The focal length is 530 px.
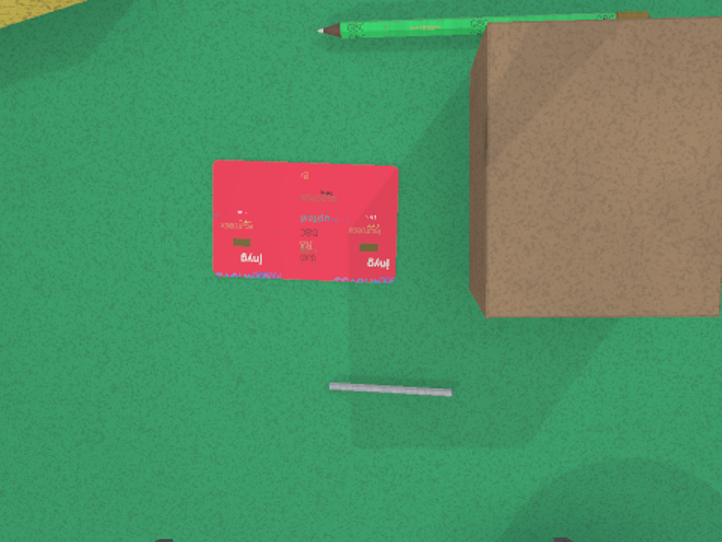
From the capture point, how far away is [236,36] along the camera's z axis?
243 mm

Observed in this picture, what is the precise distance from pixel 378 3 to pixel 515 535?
10.17 inches

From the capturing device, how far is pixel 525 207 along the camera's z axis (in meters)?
0.17

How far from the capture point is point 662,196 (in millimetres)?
168

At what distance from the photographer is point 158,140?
253mm

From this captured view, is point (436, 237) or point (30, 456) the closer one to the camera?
point (436, 237)

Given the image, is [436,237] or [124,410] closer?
[436,237]

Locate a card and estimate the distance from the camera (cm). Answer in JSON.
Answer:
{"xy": [304, 220], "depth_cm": 24.8}

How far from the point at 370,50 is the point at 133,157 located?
0.12 m

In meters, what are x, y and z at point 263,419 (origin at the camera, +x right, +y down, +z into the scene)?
(-0.047, 0.072, 0.263)

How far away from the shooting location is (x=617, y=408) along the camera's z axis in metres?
0.24

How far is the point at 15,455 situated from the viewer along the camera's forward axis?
0.28 m

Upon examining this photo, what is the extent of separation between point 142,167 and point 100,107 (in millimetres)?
33

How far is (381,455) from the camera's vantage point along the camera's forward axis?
258 millimetres

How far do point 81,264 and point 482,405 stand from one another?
203mm

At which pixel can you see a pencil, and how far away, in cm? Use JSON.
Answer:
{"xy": [452, 24], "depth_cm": 22.5}

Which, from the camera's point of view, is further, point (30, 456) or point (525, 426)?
point (30, 456)

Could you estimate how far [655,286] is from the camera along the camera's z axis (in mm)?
172

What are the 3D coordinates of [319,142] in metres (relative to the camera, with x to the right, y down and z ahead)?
(-0.018, -0.059, 0.244)

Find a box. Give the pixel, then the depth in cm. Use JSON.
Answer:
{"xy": [600, 166], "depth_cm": 17.0}
